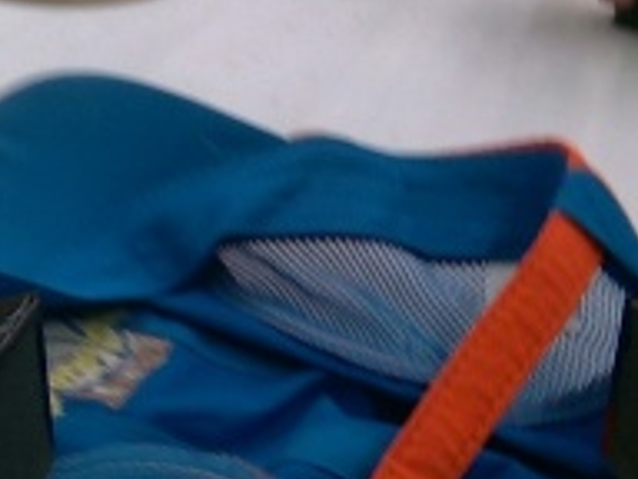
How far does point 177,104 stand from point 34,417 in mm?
154

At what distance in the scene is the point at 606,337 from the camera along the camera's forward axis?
0.176 meters

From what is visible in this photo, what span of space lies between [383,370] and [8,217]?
0.404 ft

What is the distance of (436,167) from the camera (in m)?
0.216

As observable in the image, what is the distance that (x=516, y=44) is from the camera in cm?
40.5

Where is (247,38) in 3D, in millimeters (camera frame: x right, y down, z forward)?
(-38, -102, 378)

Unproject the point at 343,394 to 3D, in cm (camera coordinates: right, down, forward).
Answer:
(0.6, 4.1, 19.1)

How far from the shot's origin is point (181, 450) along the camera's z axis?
0.163 m

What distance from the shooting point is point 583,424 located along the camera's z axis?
17.9 centimetres

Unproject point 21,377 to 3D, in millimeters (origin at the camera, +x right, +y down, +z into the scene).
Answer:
(-38, 17, 88)

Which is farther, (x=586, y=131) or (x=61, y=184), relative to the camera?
(x=586, y=131)

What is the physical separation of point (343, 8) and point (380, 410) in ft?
0.951

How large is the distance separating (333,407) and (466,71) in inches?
9.24

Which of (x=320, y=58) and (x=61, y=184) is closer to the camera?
(x=61, y=184)

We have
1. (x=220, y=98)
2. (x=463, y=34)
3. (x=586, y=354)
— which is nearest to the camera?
(x=586, y=354)

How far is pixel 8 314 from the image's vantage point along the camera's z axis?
0.293ft

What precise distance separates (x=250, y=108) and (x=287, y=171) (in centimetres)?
11.8

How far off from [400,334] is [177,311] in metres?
0.063

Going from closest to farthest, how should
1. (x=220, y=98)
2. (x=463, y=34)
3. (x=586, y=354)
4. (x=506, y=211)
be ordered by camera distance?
1. (x=586, y=354)
2. (x=506, y=211)
3. (x=220, y=98)
4. (x=463, y=34)

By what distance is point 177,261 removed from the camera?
0.207m

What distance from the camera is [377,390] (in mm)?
189

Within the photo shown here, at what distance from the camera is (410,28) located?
407mm
